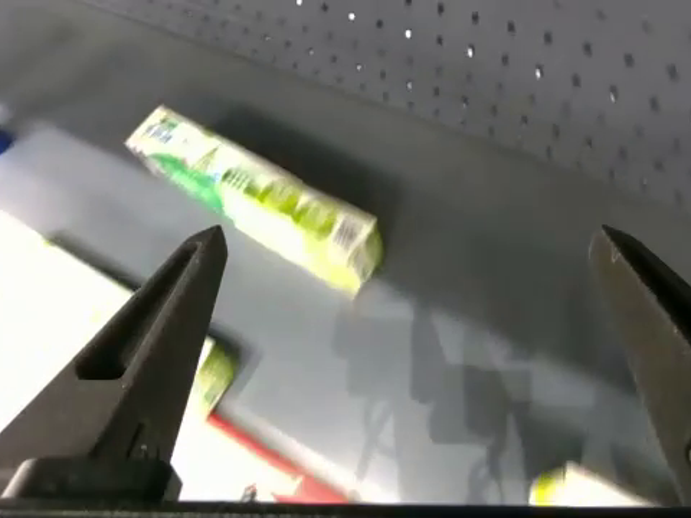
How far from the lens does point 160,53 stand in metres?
0.52

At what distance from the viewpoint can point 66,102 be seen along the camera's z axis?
508mm

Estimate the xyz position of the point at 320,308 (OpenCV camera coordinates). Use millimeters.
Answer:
(-18, 37, 353)

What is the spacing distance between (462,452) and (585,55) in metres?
0.27

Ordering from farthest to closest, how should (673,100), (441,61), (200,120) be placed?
(200,120) → (441,61) → (673,100)

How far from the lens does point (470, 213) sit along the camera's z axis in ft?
1.22

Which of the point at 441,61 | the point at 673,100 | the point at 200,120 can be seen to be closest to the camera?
the point at 673,100

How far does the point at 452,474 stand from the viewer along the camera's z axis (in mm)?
289

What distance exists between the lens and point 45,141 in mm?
483

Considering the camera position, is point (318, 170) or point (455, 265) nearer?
point (455, 265)

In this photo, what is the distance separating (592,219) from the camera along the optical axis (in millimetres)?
354

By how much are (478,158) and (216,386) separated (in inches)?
10.62

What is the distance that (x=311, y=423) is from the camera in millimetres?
314

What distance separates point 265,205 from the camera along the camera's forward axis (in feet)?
1.11

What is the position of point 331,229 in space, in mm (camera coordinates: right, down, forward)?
(-9, -20, 322)

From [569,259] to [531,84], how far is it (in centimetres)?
13.1

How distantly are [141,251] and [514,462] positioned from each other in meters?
0.32

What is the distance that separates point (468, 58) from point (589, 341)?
0.22 meters

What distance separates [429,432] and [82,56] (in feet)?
1.76

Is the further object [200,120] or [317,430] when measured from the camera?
[200,120]

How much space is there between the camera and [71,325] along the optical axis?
0.32 metres

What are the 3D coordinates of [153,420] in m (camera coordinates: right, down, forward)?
(-0.034, 0.028, 0.085)
